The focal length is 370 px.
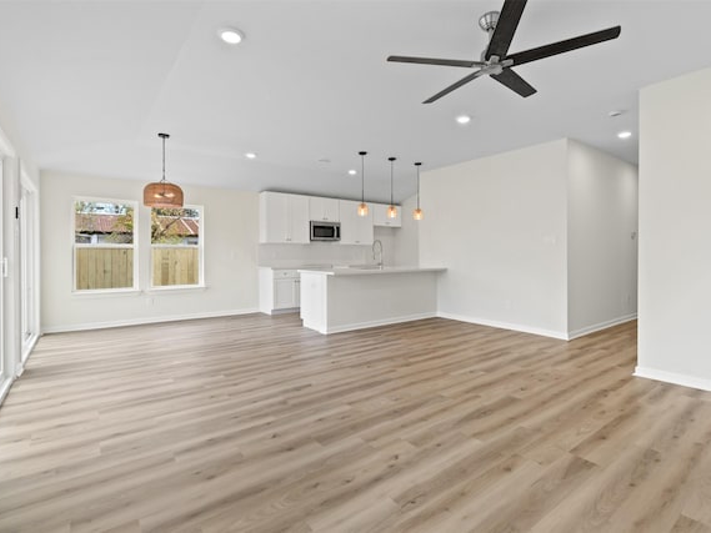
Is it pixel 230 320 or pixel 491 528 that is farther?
pixel 230 320

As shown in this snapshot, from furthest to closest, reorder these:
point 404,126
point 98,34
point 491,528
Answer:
point 404,126 > point 98,34 > point 491,528

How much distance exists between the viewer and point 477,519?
1.59 metres

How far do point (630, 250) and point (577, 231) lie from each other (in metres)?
1.73

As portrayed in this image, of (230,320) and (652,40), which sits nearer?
(652,40)

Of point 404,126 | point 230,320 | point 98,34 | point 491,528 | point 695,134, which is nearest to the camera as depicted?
point 491,528

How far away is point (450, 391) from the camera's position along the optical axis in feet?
9.94

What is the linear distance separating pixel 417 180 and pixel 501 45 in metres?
5.13

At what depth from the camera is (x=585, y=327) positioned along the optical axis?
5.01 meters

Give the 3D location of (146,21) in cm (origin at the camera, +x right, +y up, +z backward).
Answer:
(-129, 151, -230)

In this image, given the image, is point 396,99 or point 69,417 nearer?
point 69,417

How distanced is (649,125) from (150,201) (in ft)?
16.1

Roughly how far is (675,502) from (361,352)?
292 centimetres

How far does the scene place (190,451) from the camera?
218 centimetres

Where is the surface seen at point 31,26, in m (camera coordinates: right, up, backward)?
(-1.85, 1.37, -2.14)

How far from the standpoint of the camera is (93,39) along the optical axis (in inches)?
92.6

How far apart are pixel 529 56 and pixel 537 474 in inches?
93.1

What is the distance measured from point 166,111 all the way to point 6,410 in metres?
2.93

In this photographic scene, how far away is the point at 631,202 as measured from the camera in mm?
5826

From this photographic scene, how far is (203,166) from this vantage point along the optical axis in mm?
5899

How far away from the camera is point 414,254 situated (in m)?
8.71

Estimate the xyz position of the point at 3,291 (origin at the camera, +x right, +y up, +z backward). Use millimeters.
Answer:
(-3010, -215, -3206)

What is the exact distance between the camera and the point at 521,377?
11.0 ft
